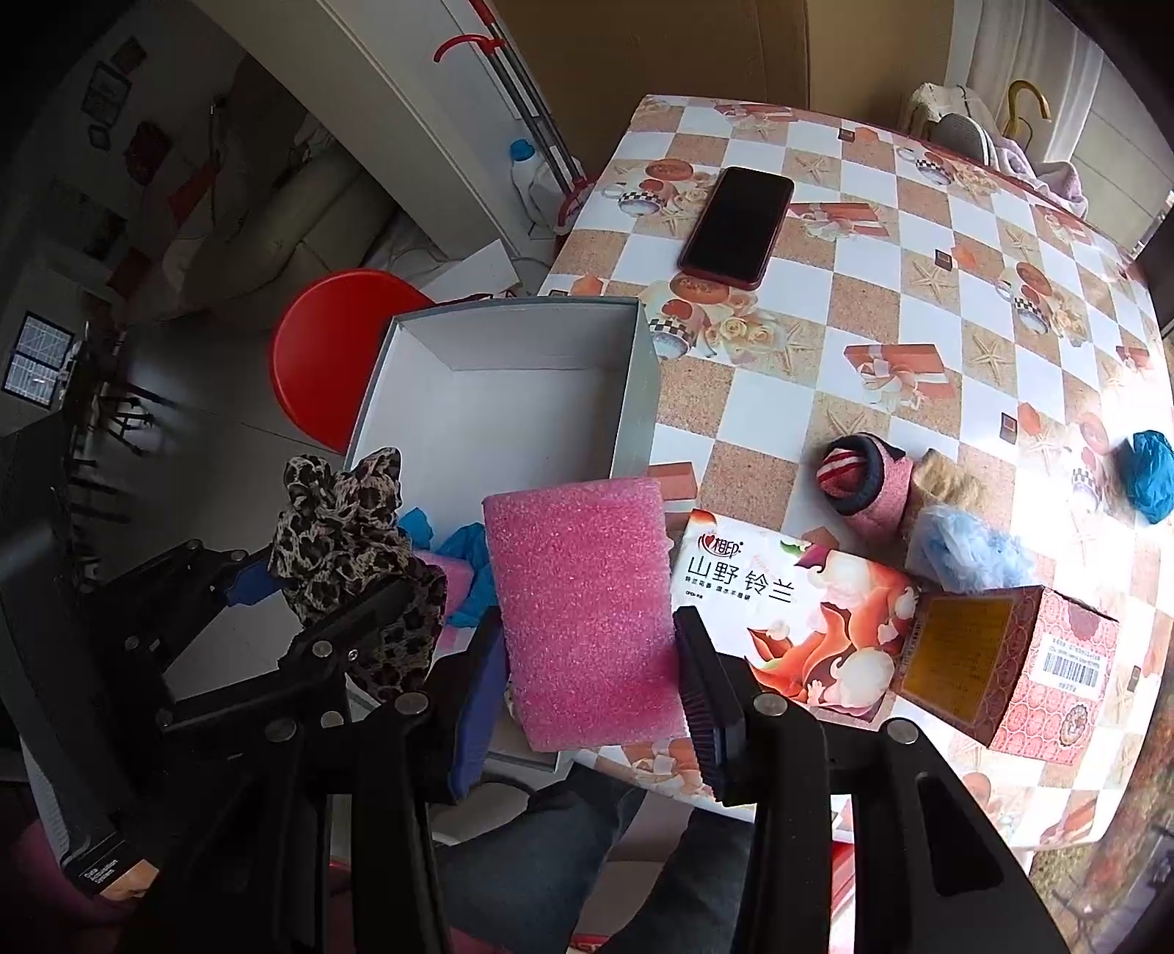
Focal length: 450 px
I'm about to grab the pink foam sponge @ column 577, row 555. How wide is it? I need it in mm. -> 42
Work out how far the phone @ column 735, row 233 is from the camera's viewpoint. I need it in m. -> 0.350
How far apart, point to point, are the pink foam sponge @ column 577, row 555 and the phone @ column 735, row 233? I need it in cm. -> 38.0
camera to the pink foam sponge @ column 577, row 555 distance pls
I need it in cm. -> 10.7
